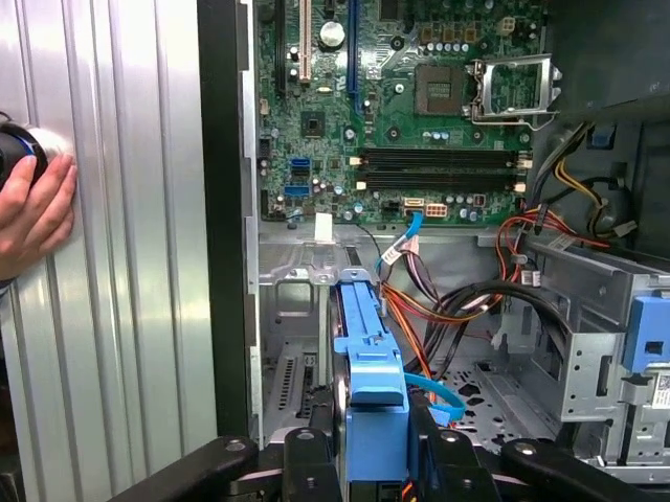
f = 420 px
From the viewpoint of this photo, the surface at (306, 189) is 37.4 cm away.
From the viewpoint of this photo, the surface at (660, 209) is 36.2 cm away.
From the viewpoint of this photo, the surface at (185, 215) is 39.6 cm away.
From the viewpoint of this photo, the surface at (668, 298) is 24.7 cm away.
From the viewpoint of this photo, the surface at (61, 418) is 42.5 cm away.
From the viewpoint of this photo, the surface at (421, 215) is 35.7 cm away.
